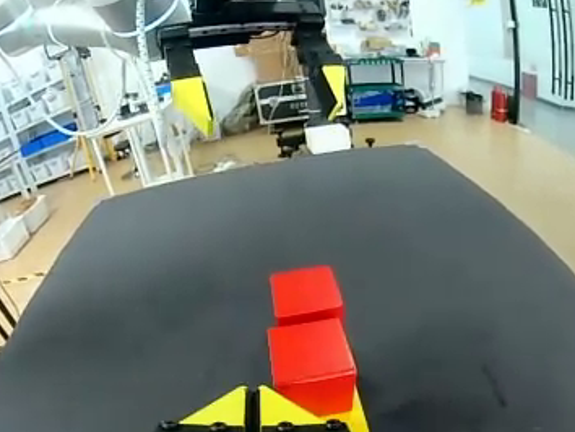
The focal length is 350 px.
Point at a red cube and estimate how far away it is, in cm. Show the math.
Location: (311, 358)
Opposite edges: (272, 375), (354, 363)
Apparent size = sqrt((354 - 272)^2 + (375 - 363)^2) = 83 px
True size ≈ 3.0 cm
Depth = focal length * true size / apparent size = 350 * 3.0 / 83 = 12.7 cm
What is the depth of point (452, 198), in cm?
43.4
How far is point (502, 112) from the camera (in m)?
3.21
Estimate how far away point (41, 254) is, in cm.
224.7
